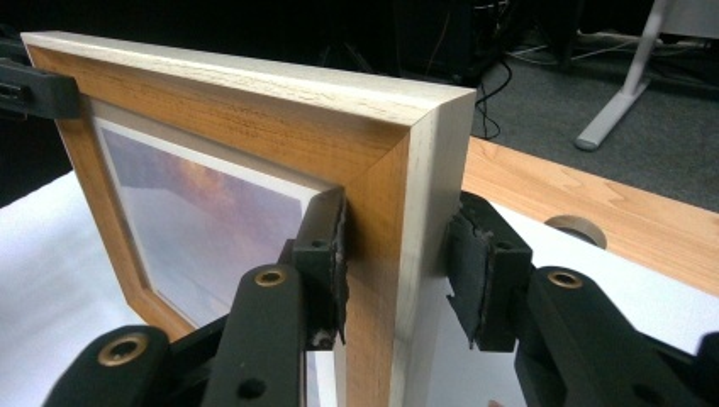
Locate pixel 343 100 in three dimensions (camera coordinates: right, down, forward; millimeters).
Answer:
(-3, -22, 79)

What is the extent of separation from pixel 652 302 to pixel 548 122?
131.2 centimetres

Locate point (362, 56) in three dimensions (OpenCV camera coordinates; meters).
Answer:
(0.013, -0.597, 1.504)

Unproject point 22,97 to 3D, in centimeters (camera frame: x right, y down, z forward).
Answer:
(-17.2, -5.4, 18.8)

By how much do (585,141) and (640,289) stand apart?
45.86 inches

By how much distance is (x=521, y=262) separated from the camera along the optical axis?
0.237ft

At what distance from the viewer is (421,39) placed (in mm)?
1494

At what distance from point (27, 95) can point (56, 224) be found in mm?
299

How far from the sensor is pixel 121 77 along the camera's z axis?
175mm

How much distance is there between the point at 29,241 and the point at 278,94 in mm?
470

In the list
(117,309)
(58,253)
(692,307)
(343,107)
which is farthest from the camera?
(58,253)

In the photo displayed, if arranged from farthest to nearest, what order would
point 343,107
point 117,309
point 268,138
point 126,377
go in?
1. point 117,309
2. point 268,138
3. point 343,107
4. point 126,377

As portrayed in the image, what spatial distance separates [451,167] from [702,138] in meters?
1.591

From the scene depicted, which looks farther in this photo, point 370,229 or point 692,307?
point 692,307

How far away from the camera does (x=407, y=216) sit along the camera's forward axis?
81 millimetres

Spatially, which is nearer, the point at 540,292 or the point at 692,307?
the point at 540,292

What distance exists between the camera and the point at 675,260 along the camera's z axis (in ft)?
0.931

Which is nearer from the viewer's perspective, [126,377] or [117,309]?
[126,377]

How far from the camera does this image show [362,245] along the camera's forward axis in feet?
0.308

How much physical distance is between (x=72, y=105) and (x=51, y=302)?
23.7cm

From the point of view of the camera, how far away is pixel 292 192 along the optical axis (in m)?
0.111

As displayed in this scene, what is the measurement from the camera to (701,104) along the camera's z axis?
1.322 meters

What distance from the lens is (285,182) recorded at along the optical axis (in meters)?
0.112
